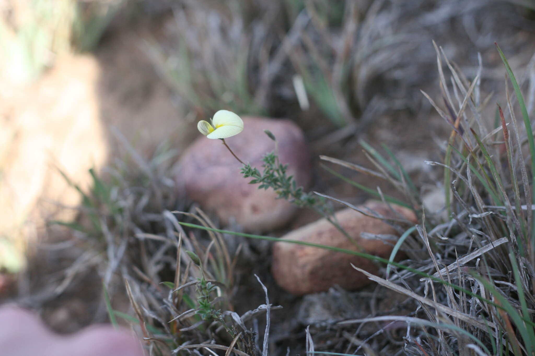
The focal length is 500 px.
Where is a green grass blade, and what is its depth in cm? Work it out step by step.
Position in the image: (344, 251)
Endpoints: (178, 221), (499, 307)
Span in pixels = √((499 − 178)² + (307 − 221)²) = 332 px
Real span ≈ 9.6 cm
Distance = focal length × real span ÷ span in pixels = 500 × 9.6 ÷ 332 = 14.5 cm
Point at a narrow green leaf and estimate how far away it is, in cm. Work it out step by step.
Position in the image: (398, 247)
Endpoints: (386, 278), (412, 226)
Span in pixels = √((412 − 386)² + (278 − 226)²) = 58 px
Real span ≈ 1.9 cm
Distance = focal length × real span ÷ span in pixels = 500 × 1.9 ÷ 58 = 16.4 cm
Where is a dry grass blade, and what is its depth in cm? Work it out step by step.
Position in the image: (429, 302)
Endpoints: (351, 265), (495, 326)
Span in pixels = √((495 − 351)² + (326 − 265)²) = 156 px
Real span ≈ 4.4 cm
Distance = focal length × real span ÷ span in pixels = 500 × 4.4 ÷ 156 = 14.1 cm
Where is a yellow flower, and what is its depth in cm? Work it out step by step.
Position in the image: (221, 125)
Endpoints: (198, 130), (243, 121)
Span in pixels = √((243 − 198)² + (130 − 121)²) = 46 px
Real span ≈ 1.3 cm
Distance = focal length × real span ÷ span in pixels = 500 × 1.3 ÷ 46 = 14.1 cm
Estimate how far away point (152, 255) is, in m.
0.223
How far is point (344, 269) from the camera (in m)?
0.193
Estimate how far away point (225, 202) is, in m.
0.231
